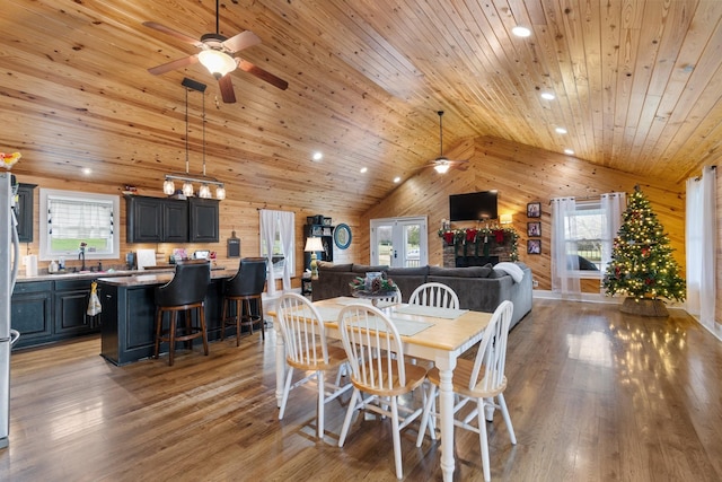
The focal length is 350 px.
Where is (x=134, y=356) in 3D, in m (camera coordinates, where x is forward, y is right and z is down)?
(3.86, -2.48, 1.26)

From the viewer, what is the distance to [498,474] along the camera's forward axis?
1.97 meters

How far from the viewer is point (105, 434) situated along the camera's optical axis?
2414 millimetres

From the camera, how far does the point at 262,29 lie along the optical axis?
3885 millimetres

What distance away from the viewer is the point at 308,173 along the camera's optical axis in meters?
7.43

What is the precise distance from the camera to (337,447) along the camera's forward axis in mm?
2244

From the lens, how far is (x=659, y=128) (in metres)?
4.19

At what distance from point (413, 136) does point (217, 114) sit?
406cm

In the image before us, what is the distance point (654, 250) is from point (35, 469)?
312 inches

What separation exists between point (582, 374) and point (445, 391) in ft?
7.67

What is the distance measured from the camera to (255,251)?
7926 mm

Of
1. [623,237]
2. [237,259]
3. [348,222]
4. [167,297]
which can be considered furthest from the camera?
[348,222]

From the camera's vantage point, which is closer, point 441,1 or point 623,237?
point 441,1

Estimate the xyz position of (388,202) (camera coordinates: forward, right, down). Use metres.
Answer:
(10.20, 0.80, -1.11)

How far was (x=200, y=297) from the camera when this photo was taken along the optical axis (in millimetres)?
4016

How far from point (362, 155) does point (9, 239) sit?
19.3 ft

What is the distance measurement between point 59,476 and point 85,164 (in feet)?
15.3

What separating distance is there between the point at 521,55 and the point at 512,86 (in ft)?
3.18

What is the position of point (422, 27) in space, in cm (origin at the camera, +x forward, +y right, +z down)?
(353, 62, -214)

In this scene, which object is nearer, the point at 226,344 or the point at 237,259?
the point at 226,344

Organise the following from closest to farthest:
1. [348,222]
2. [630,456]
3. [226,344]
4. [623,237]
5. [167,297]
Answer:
1. [630,456]
2. [167,297]
3. [226,344]
4. [623,237]
5. [348,222]

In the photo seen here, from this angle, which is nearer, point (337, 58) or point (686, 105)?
point (686, 105)

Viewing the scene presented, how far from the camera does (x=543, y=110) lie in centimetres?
499
